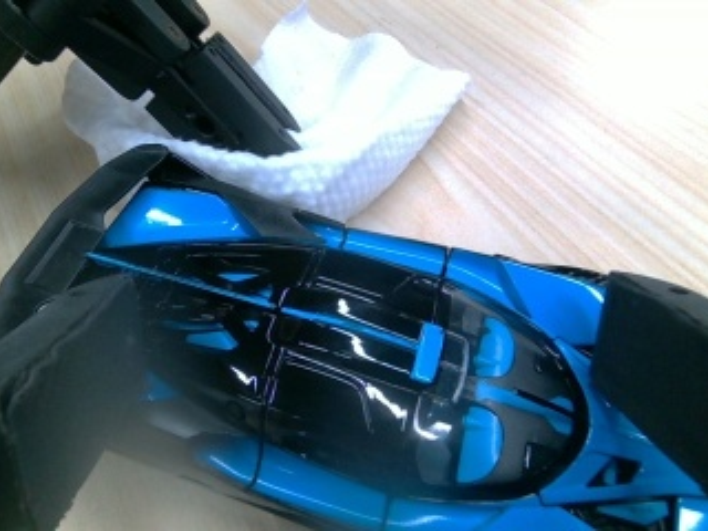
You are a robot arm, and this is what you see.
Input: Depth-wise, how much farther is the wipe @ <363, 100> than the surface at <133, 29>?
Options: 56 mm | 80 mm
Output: 56 mm
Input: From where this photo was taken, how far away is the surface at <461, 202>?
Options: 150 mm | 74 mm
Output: 150 mm
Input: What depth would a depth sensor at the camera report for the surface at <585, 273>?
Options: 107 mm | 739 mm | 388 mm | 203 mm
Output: 107 mm
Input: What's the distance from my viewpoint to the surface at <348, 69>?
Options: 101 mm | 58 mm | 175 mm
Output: 175 mm
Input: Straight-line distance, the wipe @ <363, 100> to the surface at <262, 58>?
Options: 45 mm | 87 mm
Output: 45 mm
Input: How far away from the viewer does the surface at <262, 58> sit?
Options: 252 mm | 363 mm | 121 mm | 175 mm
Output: 175 mm
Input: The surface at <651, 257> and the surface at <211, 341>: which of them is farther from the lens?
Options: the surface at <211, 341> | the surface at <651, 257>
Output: the surface at <651, 257>
